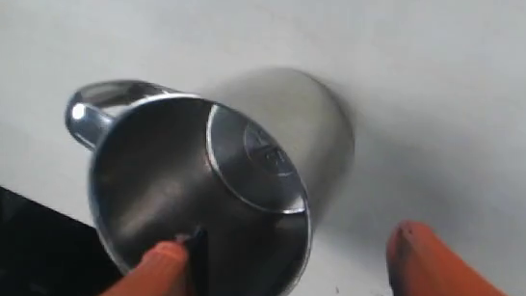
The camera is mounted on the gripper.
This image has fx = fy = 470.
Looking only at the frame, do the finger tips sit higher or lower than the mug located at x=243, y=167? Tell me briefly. The finger tips are lower in the frame.
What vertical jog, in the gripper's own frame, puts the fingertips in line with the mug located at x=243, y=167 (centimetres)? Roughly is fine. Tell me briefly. It's 3 cm down in the gripper's frame.
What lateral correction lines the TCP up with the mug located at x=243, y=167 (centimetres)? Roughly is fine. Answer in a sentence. The side-to-side move that centers the gripper on the mug located at x=243, y=167 is 3 cm left.
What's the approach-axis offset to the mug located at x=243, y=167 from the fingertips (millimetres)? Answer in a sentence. The along-axis distance from the fingertips to the mug located at x=243, y=167 works out to 120 mm.
